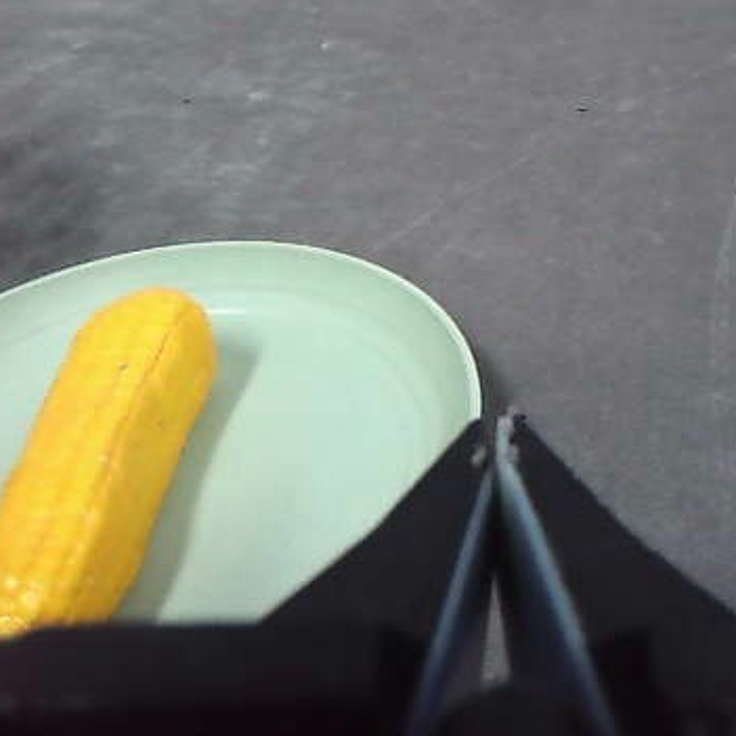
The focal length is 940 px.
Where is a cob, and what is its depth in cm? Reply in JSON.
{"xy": [99, 458], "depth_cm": 25.0}
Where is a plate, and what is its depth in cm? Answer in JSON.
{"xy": [336, 391], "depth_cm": 32.0}
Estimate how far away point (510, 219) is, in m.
0.42
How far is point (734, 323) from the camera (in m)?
0.35
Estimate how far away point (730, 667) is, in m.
0.06
